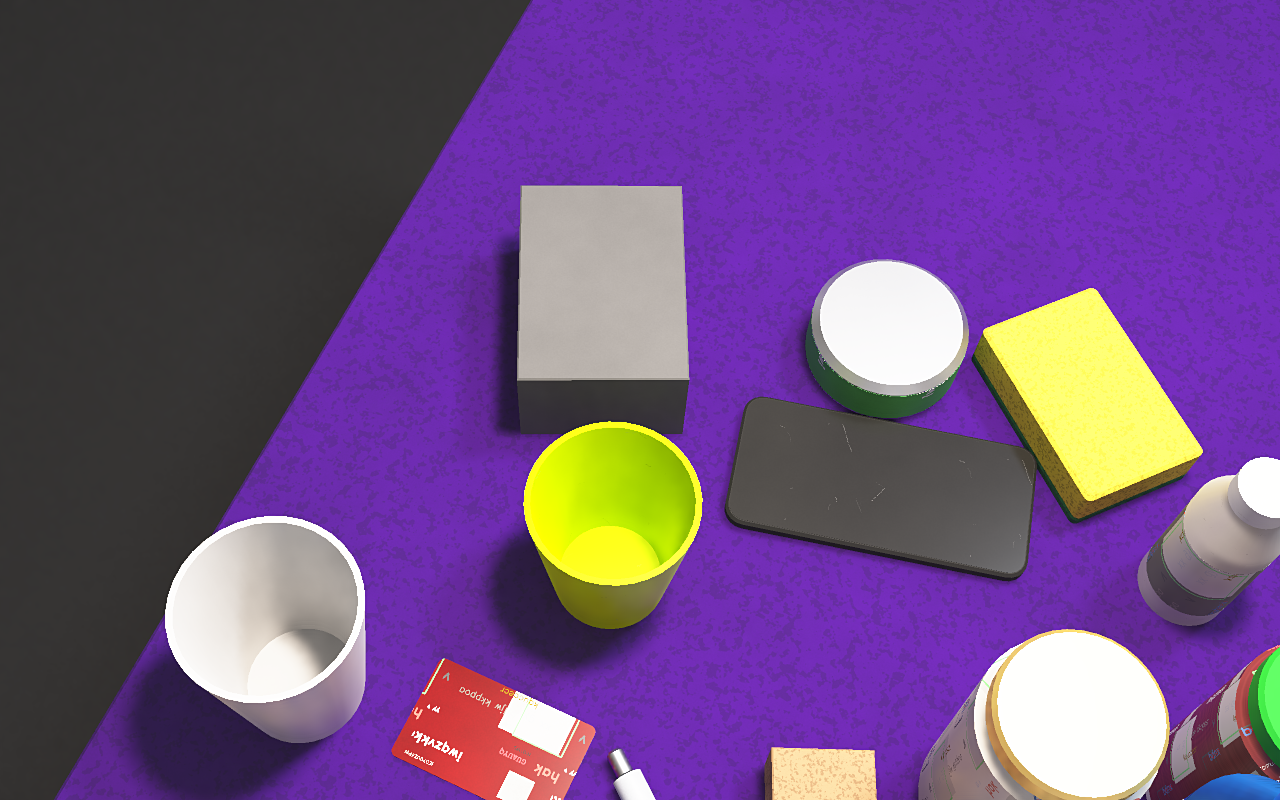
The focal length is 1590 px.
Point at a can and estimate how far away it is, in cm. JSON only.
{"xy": [886, 338], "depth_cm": 84.6}
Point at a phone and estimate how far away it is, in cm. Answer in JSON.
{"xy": [883, 488], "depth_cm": 83.5}
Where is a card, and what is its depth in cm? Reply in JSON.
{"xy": [492, 738], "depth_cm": 77.4}
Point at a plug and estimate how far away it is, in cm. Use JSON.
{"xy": [628, 778], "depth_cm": 75.3}
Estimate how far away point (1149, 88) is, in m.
0.976
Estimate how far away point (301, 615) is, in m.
0.781
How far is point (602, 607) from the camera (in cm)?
75.7
